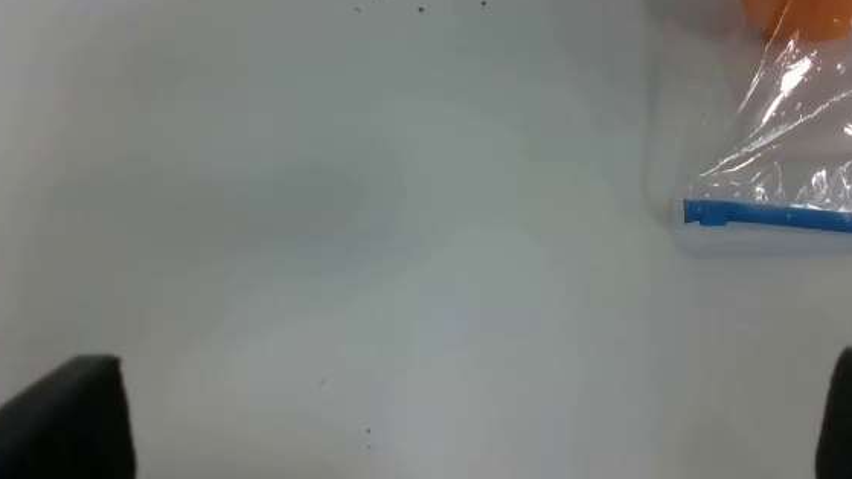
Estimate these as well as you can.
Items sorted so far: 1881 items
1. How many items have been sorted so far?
1881 items
2. Depth estimate for the bag at pixel (825, 125), please. (in m)
0.484 meters
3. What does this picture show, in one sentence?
A mostly empty pale surface with a few dark specks, a clear blue-edged plastic bag and part of an orange object at the upper right, and black gripper fingers at the lower corners.
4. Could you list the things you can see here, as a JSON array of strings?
["clear plastic bag with a blue slider closure", "orange object", "pale grey-white surface", "small dark specks", "two black gripper fingers"]
